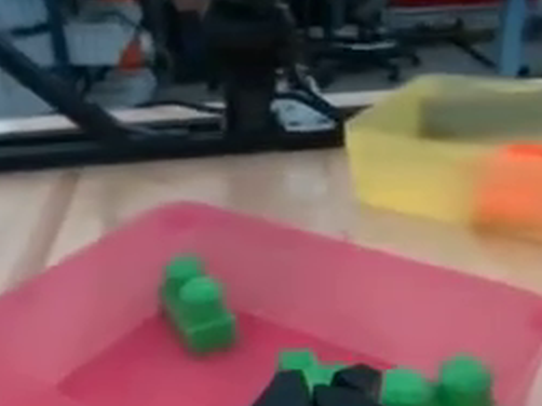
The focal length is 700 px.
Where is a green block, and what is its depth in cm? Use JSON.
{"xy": [199, 316], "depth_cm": 41.8}
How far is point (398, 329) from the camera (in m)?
0.398
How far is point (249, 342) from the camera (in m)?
0.438
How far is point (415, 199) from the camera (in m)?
0.567
